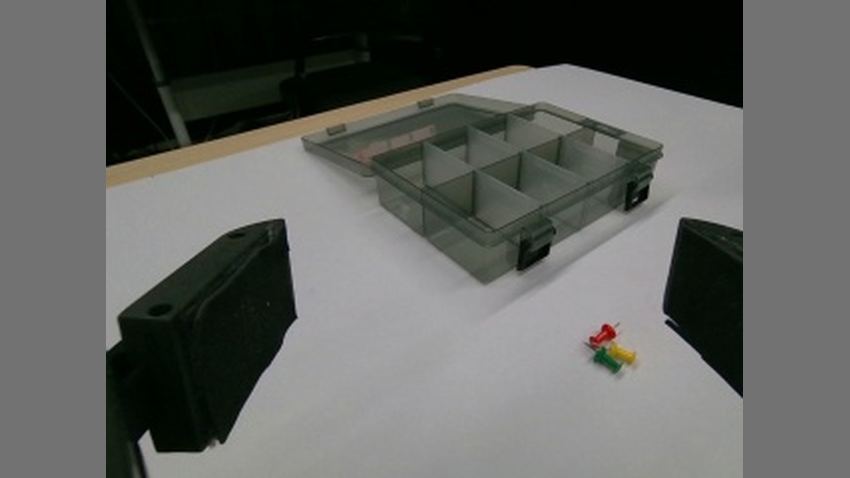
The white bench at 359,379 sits 0.22 m from the camera.
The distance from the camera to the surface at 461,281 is 0.27 m.
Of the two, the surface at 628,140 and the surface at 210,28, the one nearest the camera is the surface at 628,140.
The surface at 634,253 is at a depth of 0.29 m.
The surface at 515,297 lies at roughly 0.26 m from the camera.
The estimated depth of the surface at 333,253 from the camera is 0.30 m.
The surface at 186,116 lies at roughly 1.54 m from the camera.
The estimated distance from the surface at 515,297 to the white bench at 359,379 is 0.10 m.
